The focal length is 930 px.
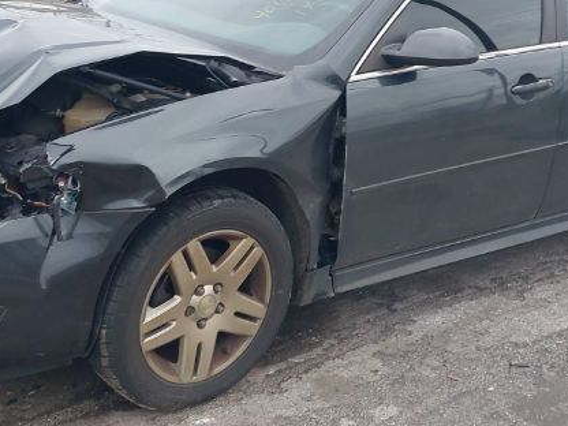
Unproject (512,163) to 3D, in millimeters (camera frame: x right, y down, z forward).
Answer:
(979, -216, 4046)

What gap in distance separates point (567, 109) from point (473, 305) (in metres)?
0.97

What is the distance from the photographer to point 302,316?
4095mm

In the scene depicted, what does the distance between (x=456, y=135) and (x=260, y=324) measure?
43.5 inches

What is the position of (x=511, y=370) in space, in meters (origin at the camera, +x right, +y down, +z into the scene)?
(0.90, 0.62, 3.80)

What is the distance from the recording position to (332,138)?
342cm

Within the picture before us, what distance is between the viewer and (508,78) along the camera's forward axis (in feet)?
12.9

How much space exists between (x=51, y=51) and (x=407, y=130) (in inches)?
53.6

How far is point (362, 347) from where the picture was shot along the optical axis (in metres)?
3.86

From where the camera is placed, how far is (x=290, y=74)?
339cm

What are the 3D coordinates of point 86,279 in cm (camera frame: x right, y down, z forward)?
(-61, 20, 289)

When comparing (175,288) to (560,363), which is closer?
(175,288)

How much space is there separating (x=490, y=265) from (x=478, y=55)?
1424 millimetres

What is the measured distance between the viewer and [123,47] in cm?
313

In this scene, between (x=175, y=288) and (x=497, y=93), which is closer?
(x=175, y=288)

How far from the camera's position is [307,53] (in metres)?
3.51

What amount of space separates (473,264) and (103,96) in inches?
91.3

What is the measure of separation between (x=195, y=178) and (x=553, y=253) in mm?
2682

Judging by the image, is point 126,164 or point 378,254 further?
point 378,254

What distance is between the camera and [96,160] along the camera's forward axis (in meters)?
2.78

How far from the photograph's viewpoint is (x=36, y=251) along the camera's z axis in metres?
2.80
